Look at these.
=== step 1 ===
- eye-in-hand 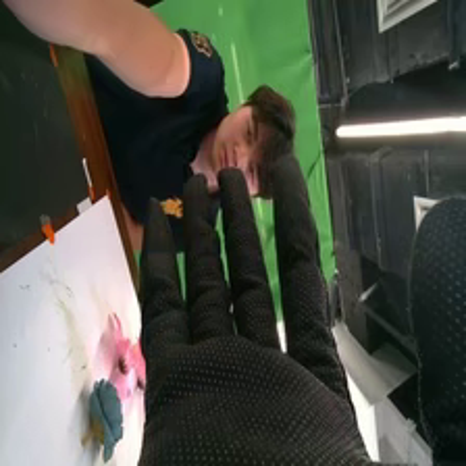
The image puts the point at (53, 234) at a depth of 242 mm.
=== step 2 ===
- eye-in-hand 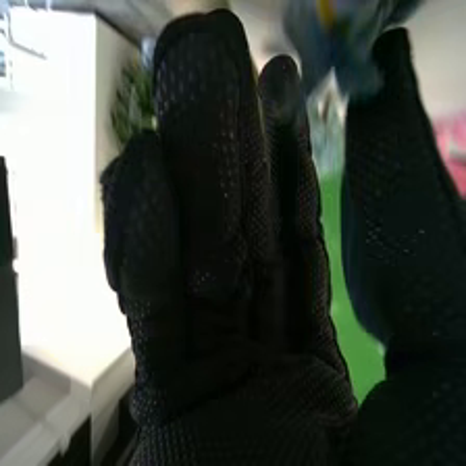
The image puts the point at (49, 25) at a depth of 2381 mm.
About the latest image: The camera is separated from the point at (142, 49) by 2577 mm.
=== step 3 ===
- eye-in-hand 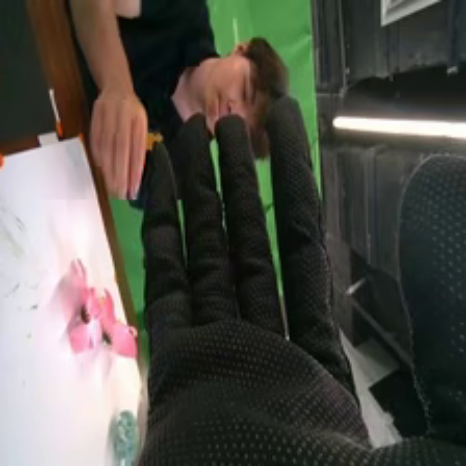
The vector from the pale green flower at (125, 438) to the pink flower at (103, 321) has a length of 101 mm.
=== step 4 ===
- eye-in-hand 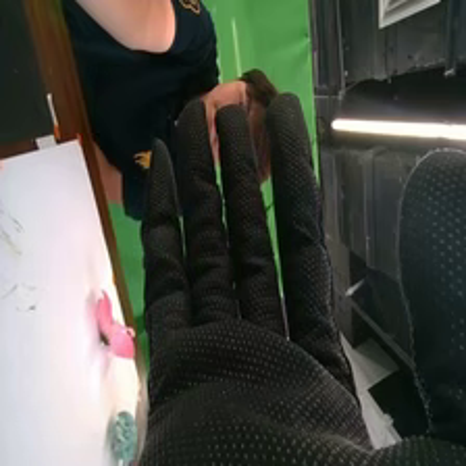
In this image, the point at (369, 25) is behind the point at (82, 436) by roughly 1813 mm.
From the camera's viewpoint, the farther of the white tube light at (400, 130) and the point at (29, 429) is the white tube light at (400, 130).
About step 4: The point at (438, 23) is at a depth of 1620 mm.
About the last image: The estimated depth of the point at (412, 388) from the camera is 2790 mm.
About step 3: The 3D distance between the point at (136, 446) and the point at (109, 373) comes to 75 mm.
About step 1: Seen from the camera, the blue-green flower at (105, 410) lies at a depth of 235 mm.
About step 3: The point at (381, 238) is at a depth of 2328 mm.
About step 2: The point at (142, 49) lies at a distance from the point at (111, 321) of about 1774 mm.
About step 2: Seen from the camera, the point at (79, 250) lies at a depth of 2568 mm.
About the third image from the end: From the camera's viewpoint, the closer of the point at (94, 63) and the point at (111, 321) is the point at (94, 63).
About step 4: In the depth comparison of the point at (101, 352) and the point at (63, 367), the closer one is the point at (63, 367).
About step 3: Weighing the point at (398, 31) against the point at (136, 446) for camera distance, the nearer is the point at (136, 446).
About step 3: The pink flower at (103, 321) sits 331 mm from the camera.
